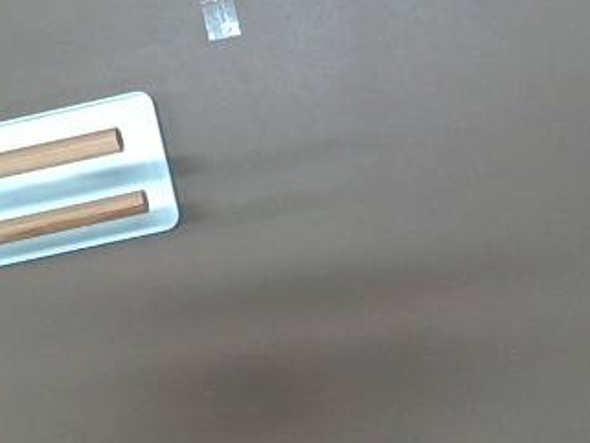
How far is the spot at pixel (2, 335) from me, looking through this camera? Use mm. 553 millimeters
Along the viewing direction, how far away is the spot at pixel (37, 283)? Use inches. 21.6 inches
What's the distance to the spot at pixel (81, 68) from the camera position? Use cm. 52.7 centimeters
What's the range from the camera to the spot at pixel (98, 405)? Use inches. 22.1 inches
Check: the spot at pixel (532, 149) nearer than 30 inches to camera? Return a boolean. True
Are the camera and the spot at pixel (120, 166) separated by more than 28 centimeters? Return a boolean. True
